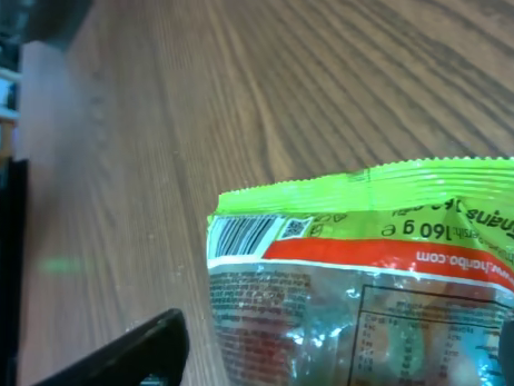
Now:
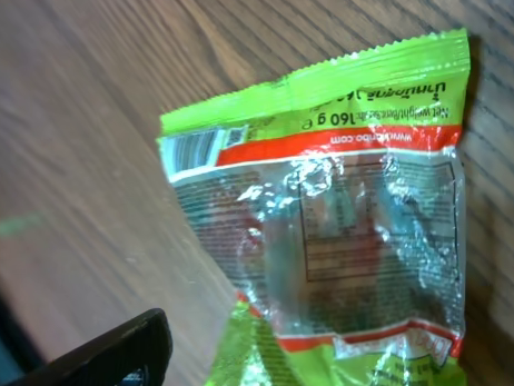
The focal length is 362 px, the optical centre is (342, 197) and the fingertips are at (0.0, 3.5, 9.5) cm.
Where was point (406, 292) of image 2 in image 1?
out of view
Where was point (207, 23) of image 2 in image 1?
[269, 120]
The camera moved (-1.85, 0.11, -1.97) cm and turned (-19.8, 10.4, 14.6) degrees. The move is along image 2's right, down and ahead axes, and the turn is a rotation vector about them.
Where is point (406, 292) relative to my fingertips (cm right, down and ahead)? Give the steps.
Same point in image 1: out of view, so can't triangulate
Depth by eye ≈ 13.2 cm
Right of the camera = (x − centre x) × depth / focal length = (406 − 342) × 13.2 / 362 = 2.3 cm
Down from the camera = (y − centre y) × depth / focal length = (292 − 197) × 13.2 / 362 = 3.5 cm
From the fingertips = (right, down, depth) − fingertips = (2.3, 3.5, 13.2) − (0.0, 3.5, 9.5) = (2.3, 0.0, 3.7) cm
Between the fingers? no
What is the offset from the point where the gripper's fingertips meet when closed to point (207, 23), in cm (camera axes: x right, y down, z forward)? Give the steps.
Same point in image 1: (269, 120)
Lens distortion: small
With the camera's turn undone = (269, 120) rotated by (19.8, -10.4, -14.6) degrees = (141, 0)
Parallax in x = 141 − 207 = -66 px
Pixels from centre = 141 − 342 = -201 px
Depth = (focal length × move right − pixels from centre × move ahead) / parallax = (362 × (-1.85) − (-201) × (-1.97)) / (-66) = (-669.7 − 395.97) / (-66) = -1065.67 / (-66) = 16.1 cm
Right of the camera = (x − centre x) × depth / focal length = (207 − 342) × 16.1 / 362 = -6.0 cm
Down from the camera = (y − centre y) × depth / focal length = (23 − 197) × 16.1 / 362 = -7.7 cm
From the fingertips = (right, down, depth) − fingertips = (-6.0, -7.7, 16.1) − (0.0, 3.5, 9.5) = (-6.0, -11.2, 6.6) cm
Between the fingers? no
